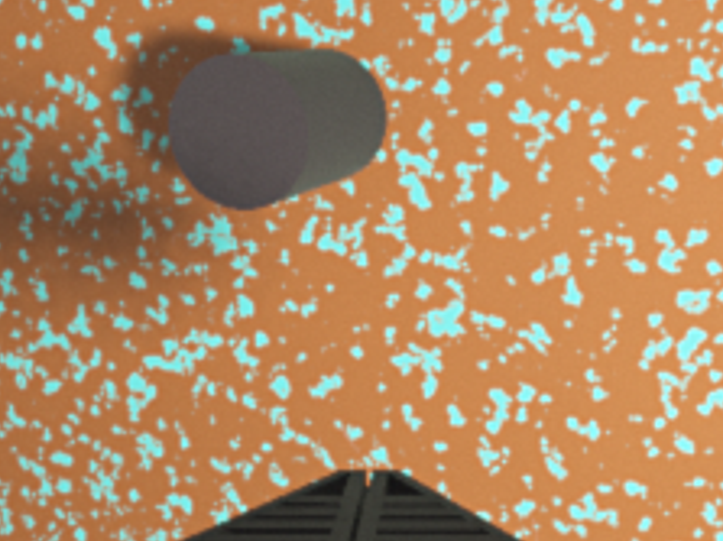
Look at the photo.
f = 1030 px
[request] What's the depth of point (390, 105) in this frame?
a. 18.6 centimeters
b. 33.4 centimeters
[reply] b
[request] For this image, determine the depth of the cylinder seen at (273, 124).
a. 28.5 centimeters
b. 19.0 centimeters
c. 12.6 centimeters
d. 42.9 centimeters
[reply] a
[request] How long would a straight line from the cylinder seen at (273, 124) to point (630, 374) be?
a. 29.4 centimeters
b. 13.7 centimeters
[reply] b
[request] Please estimate how far point (98, 21) lies from point (390, 105).
a. 11.0 centimeters
b. 5.0 centimeters
[reply] a
